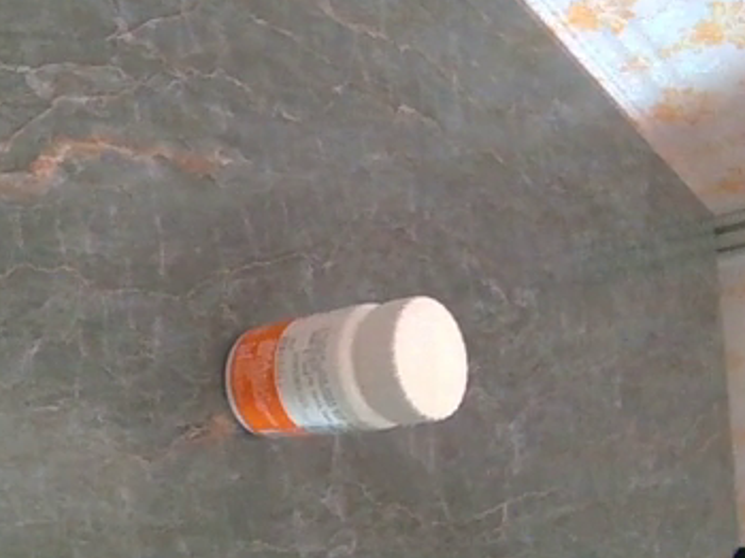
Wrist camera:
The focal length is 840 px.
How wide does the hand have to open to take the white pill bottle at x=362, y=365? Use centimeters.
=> I'd put it at 3.9 centimeters.
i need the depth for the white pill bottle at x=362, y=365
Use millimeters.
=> It's about 271 millimeters away.
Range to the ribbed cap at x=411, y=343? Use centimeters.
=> I'd say 26.9 centimeters.
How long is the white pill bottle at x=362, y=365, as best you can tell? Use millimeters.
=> around 89 millimeters
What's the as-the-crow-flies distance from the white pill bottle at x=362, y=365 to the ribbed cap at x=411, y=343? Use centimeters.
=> Straight line: 1.7 centimeters.
